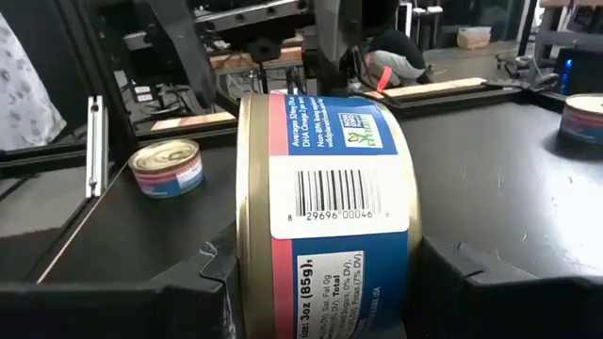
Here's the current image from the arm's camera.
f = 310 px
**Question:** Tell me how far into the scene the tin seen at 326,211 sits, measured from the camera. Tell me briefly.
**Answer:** Estimated at 2.9 in.

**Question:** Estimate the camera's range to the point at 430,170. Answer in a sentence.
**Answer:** Its depth is about 14.9 in.

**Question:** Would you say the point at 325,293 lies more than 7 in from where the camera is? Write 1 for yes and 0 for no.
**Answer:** 0

